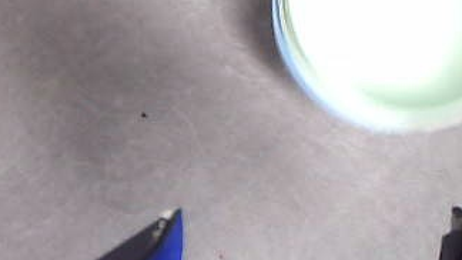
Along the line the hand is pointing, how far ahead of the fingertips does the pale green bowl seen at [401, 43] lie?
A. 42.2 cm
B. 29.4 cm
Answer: B
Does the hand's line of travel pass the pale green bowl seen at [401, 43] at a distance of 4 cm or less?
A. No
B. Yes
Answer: A
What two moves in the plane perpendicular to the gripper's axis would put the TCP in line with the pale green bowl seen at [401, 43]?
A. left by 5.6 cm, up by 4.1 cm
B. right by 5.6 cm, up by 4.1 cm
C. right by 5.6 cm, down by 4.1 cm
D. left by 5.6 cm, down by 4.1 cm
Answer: C
